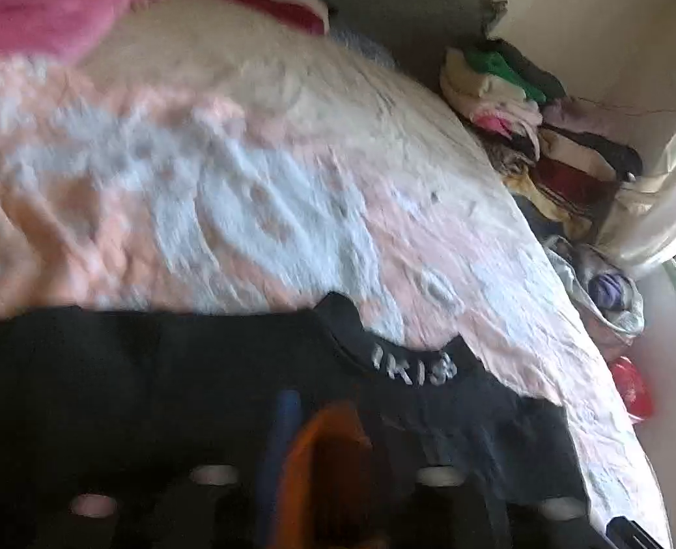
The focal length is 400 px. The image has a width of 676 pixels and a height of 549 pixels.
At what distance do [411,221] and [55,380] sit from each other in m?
0.452

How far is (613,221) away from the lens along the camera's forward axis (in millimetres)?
1549

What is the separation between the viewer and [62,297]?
0.596 ft

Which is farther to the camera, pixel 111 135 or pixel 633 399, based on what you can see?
pixel 633 399

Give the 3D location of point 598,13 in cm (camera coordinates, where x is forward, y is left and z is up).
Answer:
(165.7, -157.1, 161.6)

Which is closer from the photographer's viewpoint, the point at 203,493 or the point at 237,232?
the point at 203,493

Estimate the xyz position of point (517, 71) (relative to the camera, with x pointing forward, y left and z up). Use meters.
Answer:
(1.401, -0.745, 0.856)

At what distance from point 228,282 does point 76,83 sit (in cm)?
29.2

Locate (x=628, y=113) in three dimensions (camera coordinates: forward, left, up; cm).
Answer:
(168.0, -162.2, 93.3)

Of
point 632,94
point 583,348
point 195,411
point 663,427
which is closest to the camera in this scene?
point 195,411

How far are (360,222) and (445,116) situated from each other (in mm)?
1090

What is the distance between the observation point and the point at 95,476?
0.130m

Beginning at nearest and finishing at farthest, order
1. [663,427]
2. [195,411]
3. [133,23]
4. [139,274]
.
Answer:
[195,411] → [139,274] → [133,23] → [663,427]

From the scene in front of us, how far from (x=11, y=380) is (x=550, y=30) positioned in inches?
102.46

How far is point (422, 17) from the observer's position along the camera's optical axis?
1.568m

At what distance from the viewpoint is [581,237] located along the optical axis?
64.17 inches

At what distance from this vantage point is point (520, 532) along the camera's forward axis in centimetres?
6.1

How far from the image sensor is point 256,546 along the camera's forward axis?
6.0cm

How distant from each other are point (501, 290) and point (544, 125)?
1.350 meters

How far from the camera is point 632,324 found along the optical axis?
1257 mm

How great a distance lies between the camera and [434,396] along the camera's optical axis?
285 millimetres

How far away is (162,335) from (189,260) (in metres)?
0.088

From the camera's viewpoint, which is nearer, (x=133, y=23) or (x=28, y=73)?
(x=28, y=73)
